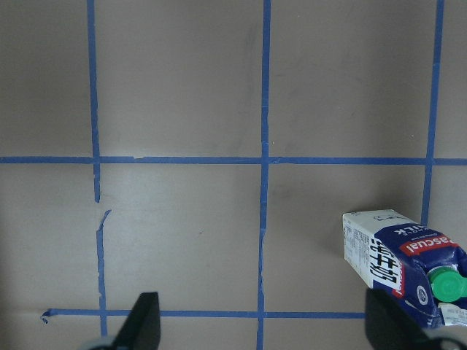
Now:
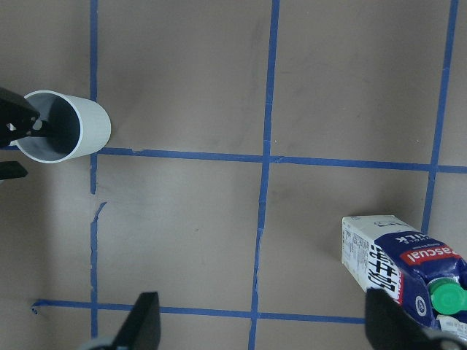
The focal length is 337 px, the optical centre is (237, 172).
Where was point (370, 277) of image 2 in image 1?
[372, 270]
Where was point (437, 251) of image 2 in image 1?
[435, 241]
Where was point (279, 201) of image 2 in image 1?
[280, 201]
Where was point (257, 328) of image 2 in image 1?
[264, 327]
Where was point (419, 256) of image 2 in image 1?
[417, 246]
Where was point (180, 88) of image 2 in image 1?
[178, 95]
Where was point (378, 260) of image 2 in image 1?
[379, 253]
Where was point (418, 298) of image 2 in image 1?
[419, 288]
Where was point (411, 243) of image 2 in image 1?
[409, 235]
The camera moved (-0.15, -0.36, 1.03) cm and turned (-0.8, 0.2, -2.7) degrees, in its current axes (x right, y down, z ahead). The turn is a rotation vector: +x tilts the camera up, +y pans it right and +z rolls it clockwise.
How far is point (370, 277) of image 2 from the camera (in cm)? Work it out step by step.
In image 1: (372, 270)
Lens distortion: small
With the camera's turn undone = (372, 270) rotated by (0.8, -0.2, 2.7) degrees = (365, 271)
Parallax in y = 271 - 277 = -6 px, too small to triangulate
Depth ≈ 39.2 cm
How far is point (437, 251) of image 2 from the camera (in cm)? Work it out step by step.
In image 1: (435, 241)
Lens distortion: small
With the camera's turn undone = (435, 241) rotated by (0.8, -0.2, 2.7) degrees = (430, 245)
Parallax in x = 430 - 437 = -7 px, too small to triangulate
Depth ≈ 32.8 cm
